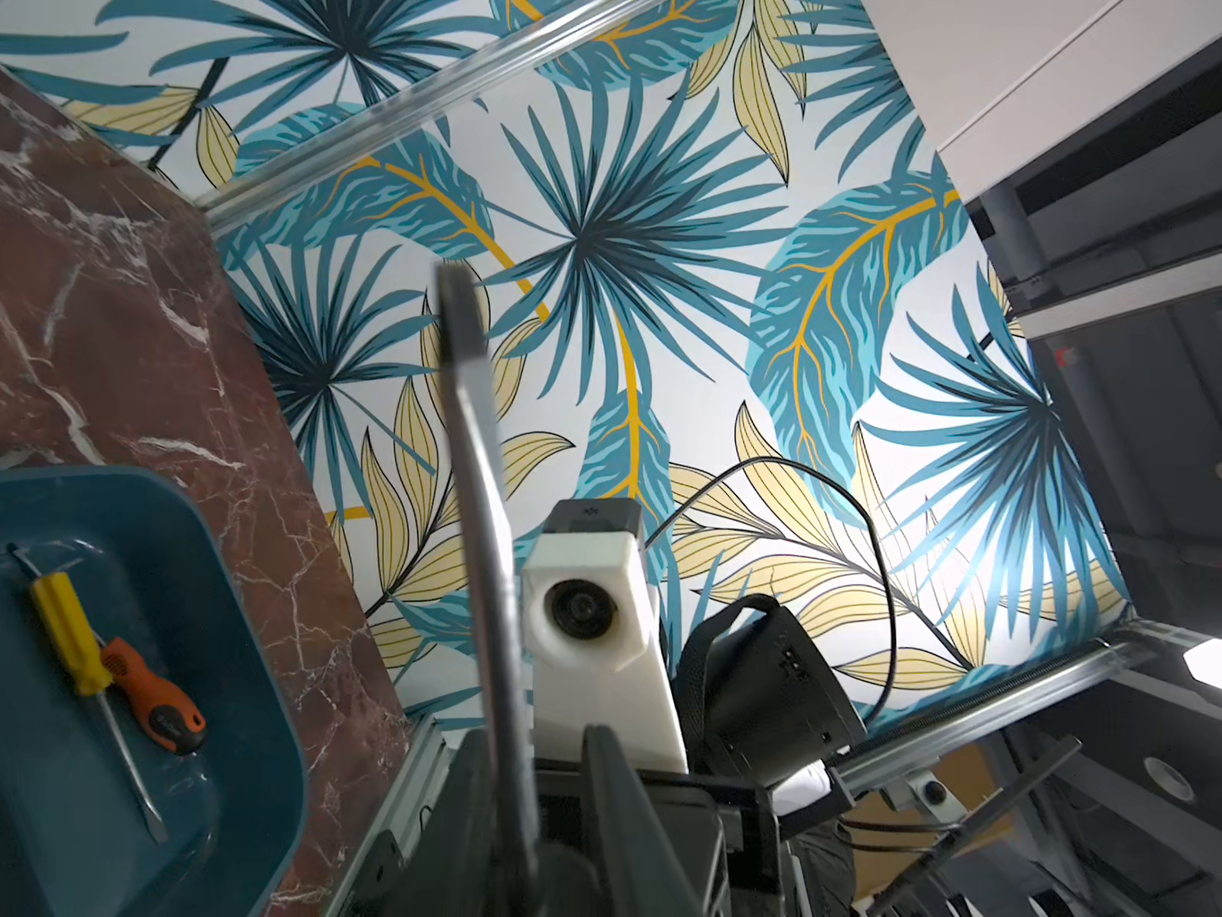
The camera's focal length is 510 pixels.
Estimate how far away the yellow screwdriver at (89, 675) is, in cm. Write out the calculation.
Actual span ≈ 16.2 cm
Endpoints: (44, 575), (165, 840)
Span in the image = √((165 − 44)² + (840 − 575)²) = 291 px
Depth = focal length × actual span / span in the image = 510 × 16.2 / 291 = 28.4 cm
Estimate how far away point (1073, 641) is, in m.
0.684
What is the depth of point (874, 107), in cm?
69.7
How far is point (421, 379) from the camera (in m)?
0.730
